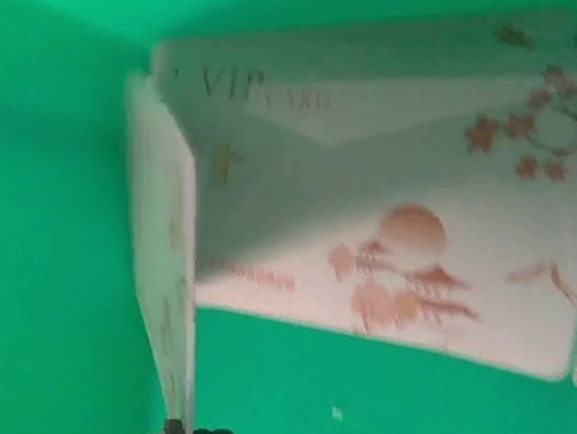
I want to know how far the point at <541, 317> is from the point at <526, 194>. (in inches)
0.8 inches
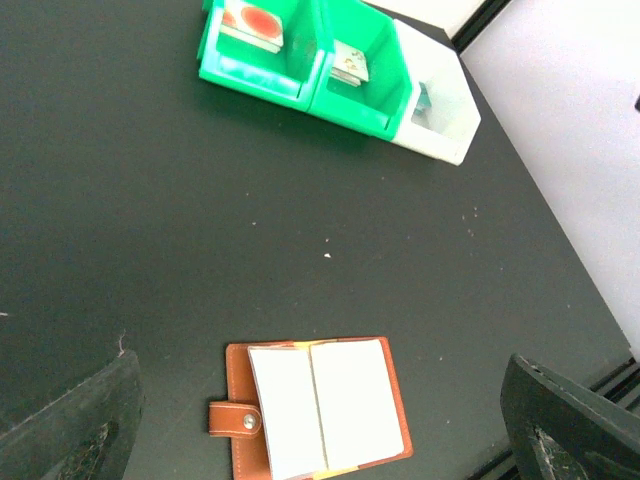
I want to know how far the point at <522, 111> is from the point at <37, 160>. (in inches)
32.0 inches
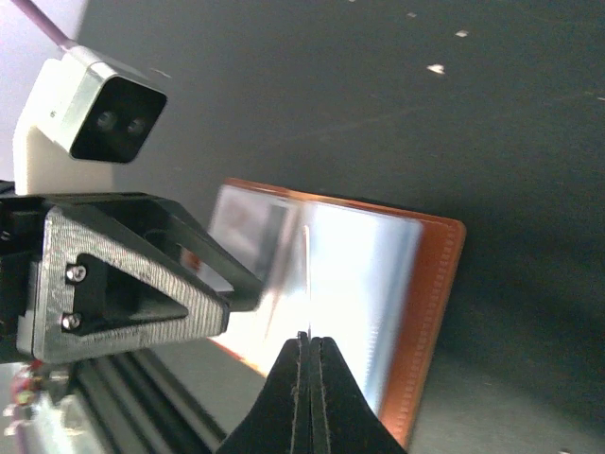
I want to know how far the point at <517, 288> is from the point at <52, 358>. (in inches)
7.2 inches
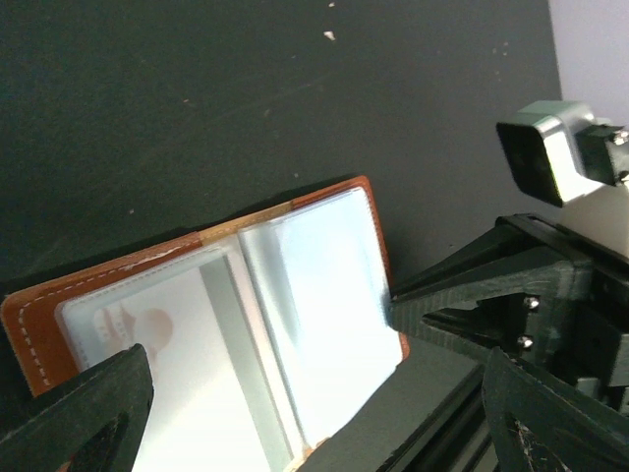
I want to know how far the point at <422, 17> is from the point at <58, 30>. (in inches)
9.2 inches
